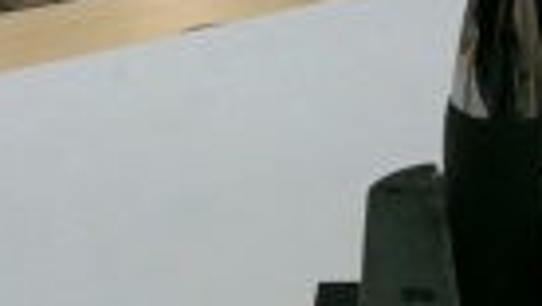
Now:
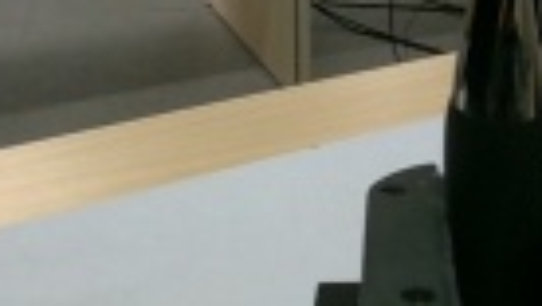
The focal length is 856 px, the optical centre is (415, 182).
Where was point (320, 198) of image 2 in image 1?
out of view
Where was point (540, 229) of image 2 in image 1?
on the gripper
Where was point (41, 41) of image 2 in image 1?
out of view
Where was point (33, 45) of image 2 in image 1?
out of view
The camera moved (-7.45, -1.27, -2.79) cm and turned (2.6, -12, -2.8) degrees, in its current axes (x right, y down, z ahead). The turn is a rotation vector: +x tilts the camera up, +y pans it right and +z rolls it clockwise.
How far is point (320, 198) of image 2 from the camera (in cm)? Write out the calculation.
In image 1: out of view, so can't triangulate
Depth by eye ≈ 38.2 cm
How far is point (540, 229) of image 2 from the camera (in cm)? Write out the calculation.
In image 1: it moves with the camera, so can't triangulate
Depth by eye ≈ 9.3 cm
